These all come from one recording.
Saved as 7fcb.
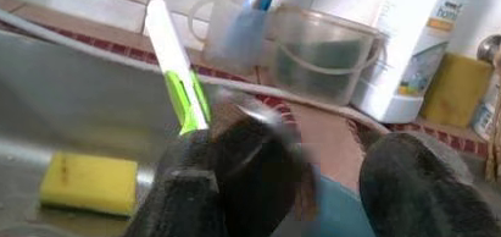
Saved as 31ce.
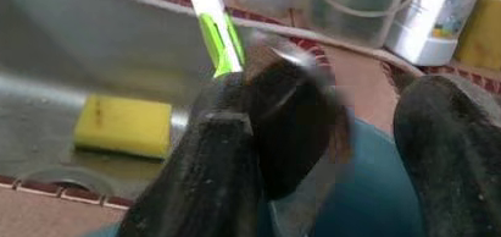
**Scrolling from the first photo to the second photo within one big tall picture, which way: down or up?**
down

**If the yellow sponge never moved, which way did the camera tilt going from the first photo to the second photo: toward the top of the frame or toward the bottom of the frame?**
toward the bottom of the frame

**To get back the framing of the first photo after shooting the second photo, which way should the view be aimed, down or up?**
up

